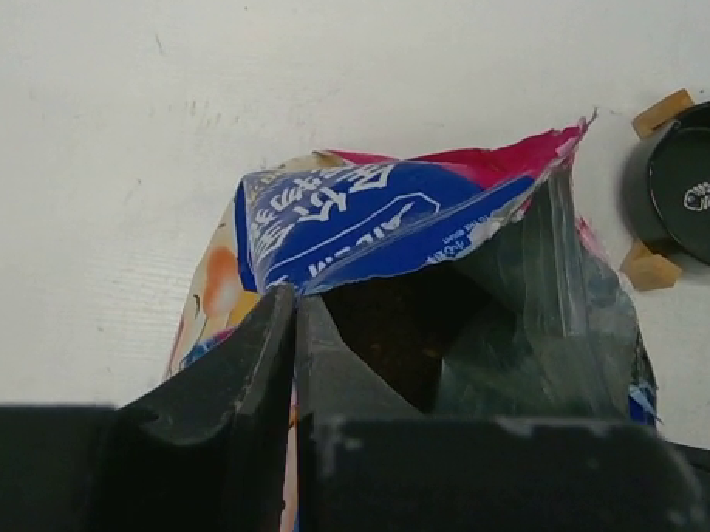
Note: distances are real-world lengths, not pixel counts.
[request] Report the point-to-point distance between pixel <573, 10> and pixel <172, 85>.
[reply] About 13.4 in.
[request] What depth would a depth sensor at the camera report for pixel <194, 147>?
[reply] About 18.3 in.
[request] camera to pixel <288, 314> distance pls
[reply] About 4.9 in.
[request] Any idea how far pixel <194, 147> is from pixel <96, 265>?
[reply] About 4.6 in.
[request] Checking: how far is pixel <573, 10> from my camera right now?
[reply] About 20.2 in.
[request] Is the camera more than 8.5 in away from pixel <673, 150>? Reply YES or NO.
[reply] YES.
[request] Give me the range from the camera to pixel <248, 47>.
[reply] About 18.9 in.
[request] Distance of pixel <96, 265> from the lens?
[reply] About 17.5 in.
